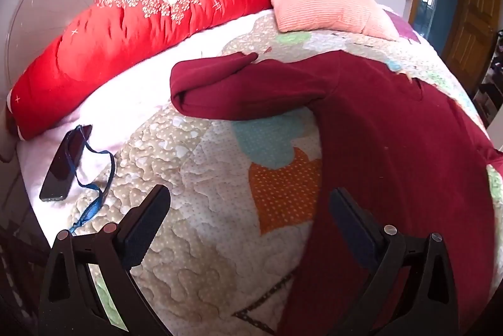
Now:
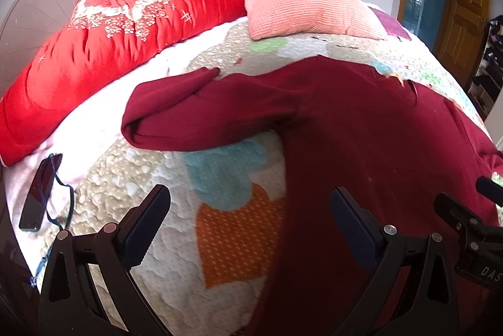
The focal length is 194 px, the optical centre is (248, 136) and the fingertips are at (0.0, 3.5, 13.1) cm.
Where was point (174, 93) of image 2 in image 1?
[217, 71]
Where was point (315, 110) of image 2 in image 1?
[340, 95]
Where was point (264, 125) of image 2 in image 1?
[299, 103]
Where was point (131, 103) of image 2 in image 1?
[176, 77]
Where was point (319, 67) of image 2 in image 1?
[341, 60]
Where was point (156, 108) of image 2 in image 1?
[201, 83]
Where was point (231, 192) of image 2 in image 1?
[276, 154]
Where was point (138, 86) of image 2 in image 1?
[178, 63]
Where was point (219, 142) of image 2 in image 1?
[261, 114]
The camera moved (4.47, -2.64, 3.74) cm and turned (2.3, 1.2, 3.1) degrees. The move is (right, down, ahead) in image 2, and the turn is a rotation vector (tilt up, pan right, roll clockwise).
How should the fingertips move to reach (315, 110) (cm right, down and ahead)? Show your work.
Match in image 1: (340, 95)
Lens distortion: too large to triangulate
Estimated depth: about 21.5 cm
Right of the camera: about 7.7 cm
Down from the camera: about -3.0 cm
Offset = (right, down, depth) - fingertips = (7.7, -3.0, 21.5) - (0.0, 3.5, 13.1) = (7.7, -6.5, 8.4) cm
Between the fingers? no
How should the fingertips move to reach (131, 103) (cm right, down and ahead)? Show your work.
Match in image 1: (176, 77)
Lens distortion: too large to triangulate
Estimated depth: about 22.4 cm
Right of the camera: about -15.7 cm
Down from the camera: about -4.4 cm
Offset = (right, down, depth) - fingertips = (-15.7, -4.4, 22.4) - (0.0, 3.5, 13.1) = (-15.7, -7.9, 9.3) cm
Between the fingers? no
